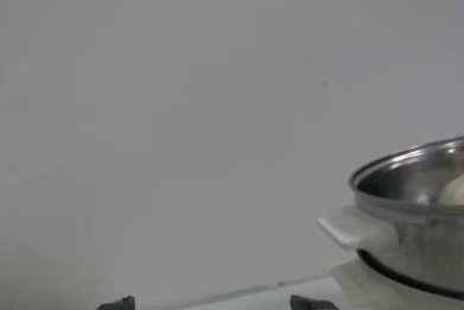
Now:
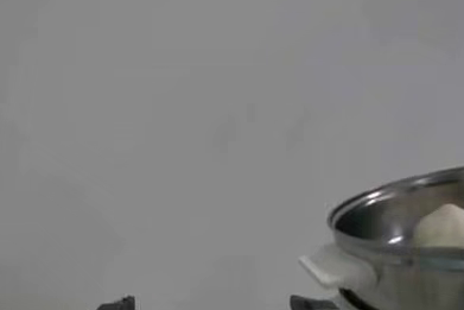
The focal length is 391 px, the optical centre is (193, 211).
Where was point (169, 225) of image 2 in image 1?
[184, 188]
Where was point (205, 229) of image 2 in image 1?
[222, 194]
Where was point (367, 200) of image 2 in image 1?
[392, 163]
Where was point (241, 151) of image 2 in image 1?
[260, 113]
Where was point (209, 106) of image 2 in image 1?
[228, 65]
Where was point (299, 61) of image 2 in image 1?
[324, 17]
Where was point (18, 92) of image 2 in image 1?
[32, 50]
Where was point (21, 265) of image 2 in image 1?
[38, 226]
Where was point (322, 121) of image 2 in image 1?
[346, 82]
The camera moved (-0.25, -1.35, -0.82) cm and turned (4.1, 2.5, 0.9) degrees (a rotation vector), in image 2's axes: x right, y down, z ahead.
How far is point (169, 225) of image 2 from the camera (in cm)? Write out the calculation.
Match in image 1: (184, 188)
Lens distortion: small
Without the rotation = (184, 188) rotated by (-4.1, -2.5, -0.9) degrees = (167, 216)
Shift in y = 216 - 225 = -9 px, too small to triangulate
Depth ~ 67.0 cm
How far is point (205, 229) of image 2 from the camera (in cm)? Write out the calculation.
Match in image 1: (222, 194)
Lens distortion: small
Without the rotation = (222, 194) rotated by (-4.1, -2.5, -0.9) degrees = (205, 222)
Shift in y = 222 - 229 = -7 px, too small to triangulate
Depth ~ 67.4 cm
